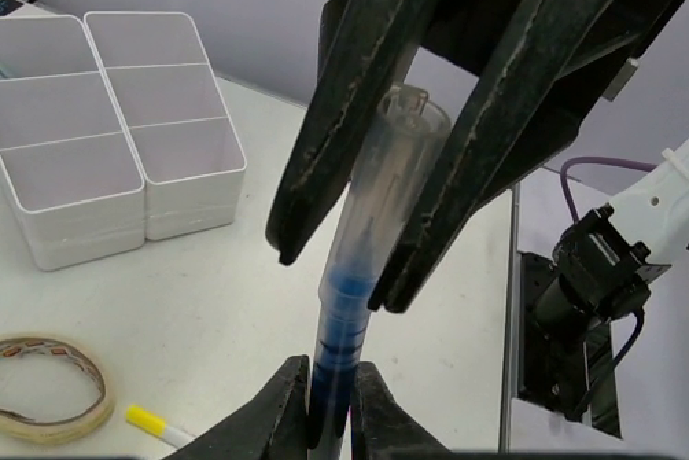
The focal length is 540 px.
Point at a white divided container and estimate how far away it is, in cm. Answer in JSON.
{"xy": [150, 52], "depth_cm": 48.6}
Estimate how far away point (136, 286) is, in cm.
46.6
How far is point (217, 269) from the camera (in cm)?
50.1
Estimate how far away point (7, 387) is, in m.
0.385
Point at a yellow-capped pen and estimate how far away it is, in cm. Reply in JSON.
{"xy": [137, 416], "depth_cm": 39.5}
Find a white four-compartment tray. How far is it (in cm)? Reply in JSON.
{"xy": [117, 155], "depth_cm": 44.2}
